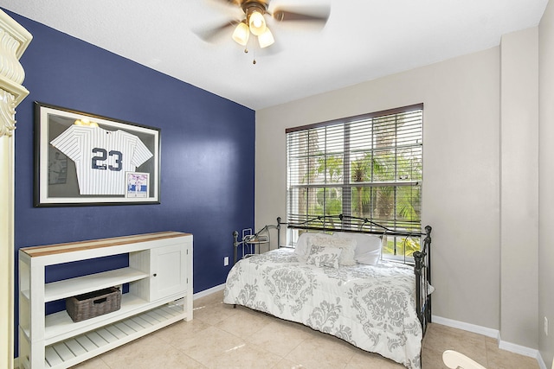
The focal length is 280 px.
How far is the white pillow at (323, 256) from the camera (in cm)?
294.3
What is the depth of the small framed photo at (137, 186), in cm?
293.9
